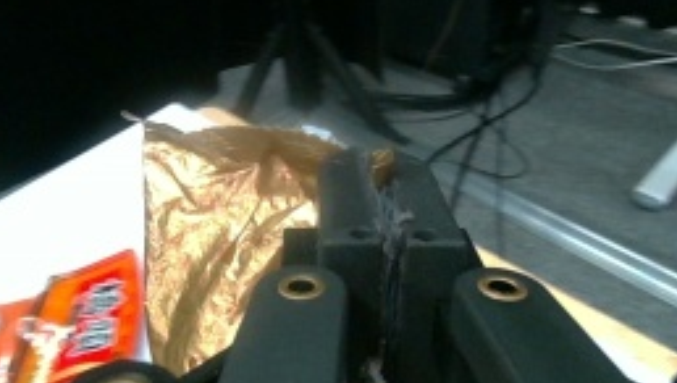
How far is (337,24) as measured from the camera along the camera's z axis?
62.67 inches

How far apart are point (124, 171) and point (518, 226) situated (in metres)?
1.00

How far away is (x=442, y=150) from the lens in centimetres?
157.2

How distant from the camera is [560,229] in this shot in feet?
4.38

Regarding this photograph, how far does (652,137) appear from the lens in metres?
1.55

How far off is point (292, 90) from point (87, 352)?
138.1 cm

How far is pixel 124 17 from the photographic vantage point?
4.176 feet

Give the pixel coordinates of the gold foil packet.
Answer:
(216, 240)

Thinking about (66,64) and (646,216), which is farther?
(646,216)

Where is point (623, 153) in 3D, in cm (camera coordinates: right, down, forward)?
(73.9, -10.0, 151.5)

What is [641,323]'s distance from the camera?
1.14 meters

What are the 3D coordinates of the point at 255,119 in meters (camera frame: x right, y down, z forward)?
(-0.254, -0.221, 1.728)

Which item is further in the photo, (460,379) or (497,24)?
(497,24)

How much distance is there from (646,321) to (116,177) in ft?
3.40

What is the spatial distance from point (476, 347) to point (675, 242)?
55.81 inches

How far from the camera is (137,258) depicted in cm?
45.5

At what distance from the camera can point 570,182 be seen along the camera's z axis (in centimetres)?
144.7
